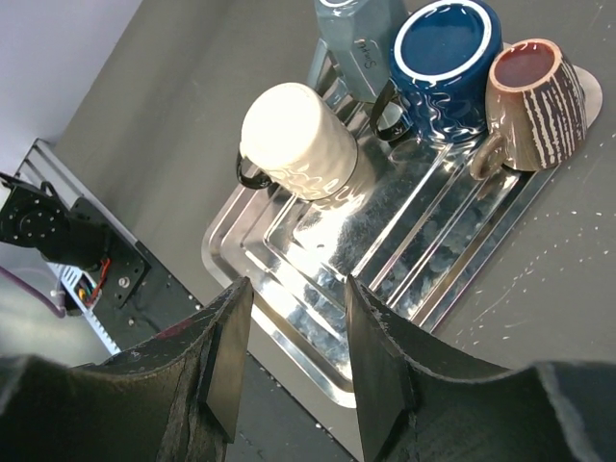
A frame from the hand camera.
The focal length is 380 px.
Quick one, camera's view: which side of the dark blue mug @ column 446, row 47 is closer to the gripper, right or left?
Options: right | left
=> left
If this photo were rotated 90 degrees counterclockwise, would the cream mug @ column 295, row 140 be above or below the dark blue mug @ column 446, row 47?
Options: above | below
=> below
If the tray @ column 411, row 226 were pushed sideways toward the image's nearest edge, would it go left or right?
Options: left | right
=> right
